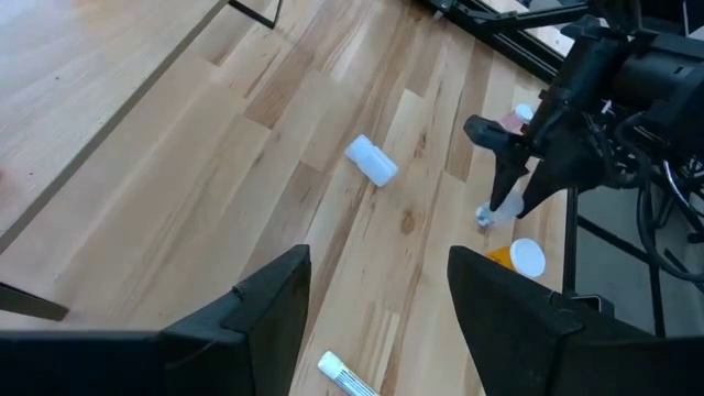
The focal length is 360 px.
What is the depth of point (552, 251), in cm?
51.4
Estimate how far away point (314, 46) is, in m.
0.491
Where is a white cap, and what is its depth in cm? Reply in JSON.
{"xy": [526, 252], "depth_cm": 40.9}
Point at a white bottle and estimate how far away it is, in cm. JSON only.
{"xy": [377, 166], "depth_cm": 42.6}
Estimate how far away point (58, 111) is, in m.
0.205
